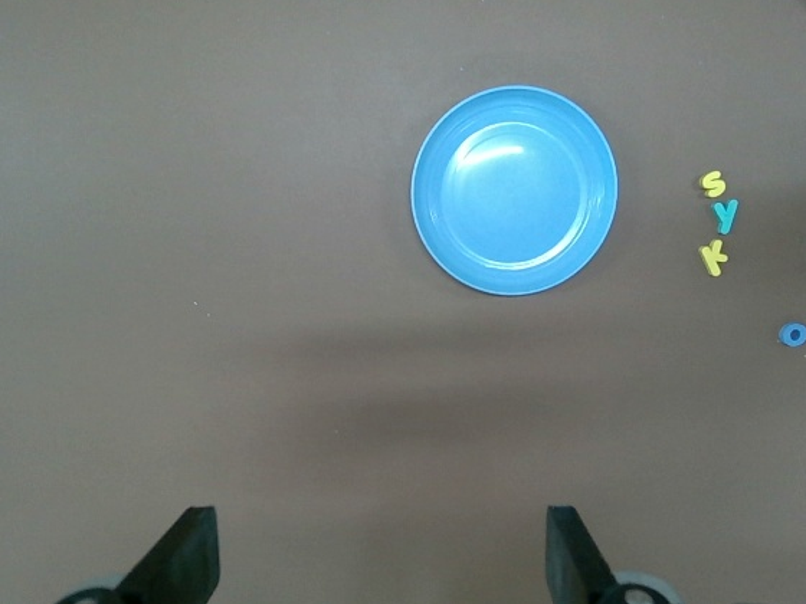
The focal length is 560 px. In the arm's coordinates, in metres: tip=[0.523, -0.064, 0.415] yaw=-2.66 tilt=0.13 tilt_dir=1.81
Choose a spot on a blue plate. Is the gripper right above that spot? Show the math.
Blue plate: at (515, 187)
Spot straight below the gripper: (421, 281)
Gap right in the picture ~ 0.095 m
Gap up in the picture ~ 0.093 m
Picture right, in the arm's axes = (cos(yaw), sin(yaw)) = (cos(-2.66), sin(-2.66)) = (-0.886, -0.463)
Picture up, in the arm's axes = (-sin(yaw), cos(yaw)) = (0.463, -0.886)
Move = gap right * picture right + gap up * picture up = 0.095 * (-0.886, -0.463) + 0.093 * (0.463, -0.886) = (-0.041, -0.126) m
Goal = tip + move = (0.523, -0.064) + (-0.041, -0.126) = (0.482, -0.190) m
Length of the move = sqrt((-0.041)**2 + (-0.126)**2) = 0.133 m
Lined up (within 0.02 m)? 0.133 >= 0.02, so no
